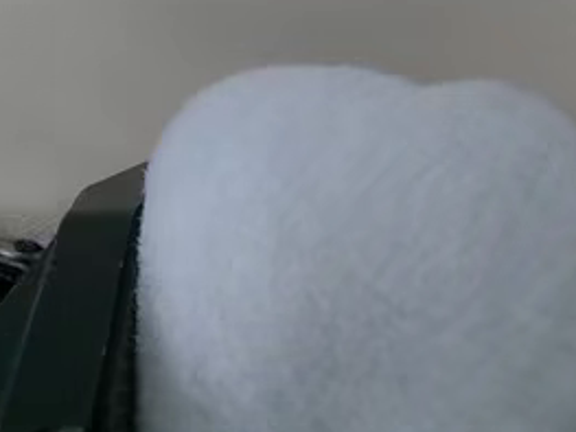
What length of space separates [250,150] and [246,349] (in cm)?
1.6

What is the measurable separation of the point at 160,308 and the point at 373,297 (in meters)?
0.016

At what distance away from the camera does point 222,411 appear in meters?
0.063

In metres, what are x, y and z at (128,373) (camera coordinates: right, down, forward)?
(-0.012, 0.012, 0.066)

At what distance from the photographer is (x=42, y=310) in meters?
0.068

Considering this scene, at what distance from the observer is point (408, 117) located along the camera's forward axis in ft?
0.225

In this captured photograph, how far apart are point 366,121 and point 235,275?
16 mm

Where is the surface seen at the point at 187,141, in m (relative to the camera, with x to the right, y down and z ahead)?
(-0.008, -0.006, 0.072)

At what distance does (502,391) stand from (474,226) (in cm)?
1.2

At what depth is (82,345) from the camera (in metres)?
0.065

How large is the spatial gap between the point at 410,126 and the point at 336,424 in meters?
0.023

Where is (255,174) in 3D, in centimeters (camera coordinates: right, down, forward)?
(-0.3, -0.3, 6.7)

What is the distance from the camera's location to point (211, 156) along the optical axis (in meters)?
0.069

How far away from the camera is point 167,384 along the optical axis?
0.213 ft

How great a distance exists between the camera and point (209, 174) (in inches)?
2.70

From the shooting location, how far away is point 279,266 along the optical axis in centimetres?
6.4

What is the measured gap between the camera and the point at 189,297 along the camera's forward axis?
65 mm
